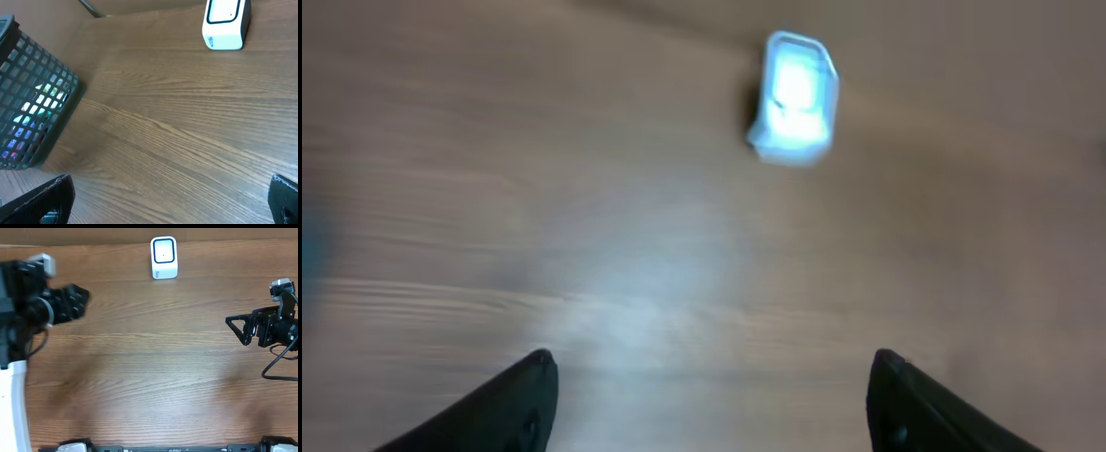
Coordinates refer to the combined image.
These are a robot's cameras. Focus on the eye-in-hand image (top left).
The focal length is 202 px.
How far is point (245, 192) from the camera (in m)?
0.335
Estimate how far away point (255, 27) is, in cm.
46.6
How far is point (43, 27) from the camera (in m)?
0.944
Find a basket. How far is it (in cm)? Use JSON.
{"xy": [1, 68], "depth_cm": 49.8}
